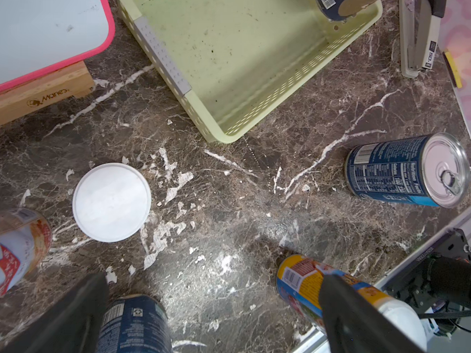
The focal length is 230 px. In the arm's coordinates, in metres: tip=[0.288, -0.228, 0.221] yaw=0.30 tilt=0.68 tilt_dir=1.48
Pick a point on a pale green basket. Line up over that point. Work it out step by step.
Pale green basket: at (230, 28)
Where the gripper would land: (164, 222)
Error right in the image ≈ 0.086 m
Error up in the image ≈ 0.254 m
Image right, in the arm's axes = (cos(yaw), sin(yaw)) = (cos(0.30), sin(0.30)) = (0.955, 0.296)
Image up, in the arm's axes = (-sin(yaw), cos(yaw)) = (-0.296, 0.955)
Move = error right × image right + error up × image up = 0.086 × (0.955, 0.296) + 0.254 × (-0.296, 0.955) = (0.007, 0.268) m
Goal = tip + move = (0.288, -0.228) + (0.007, 0.268) = (0.295, 0.040) m
Distance to move = √(0.007² + 0.268²) = 0.268 m
Lined up to begin with (within 0.02 m)? 0.268 ≥ 0.02, so no
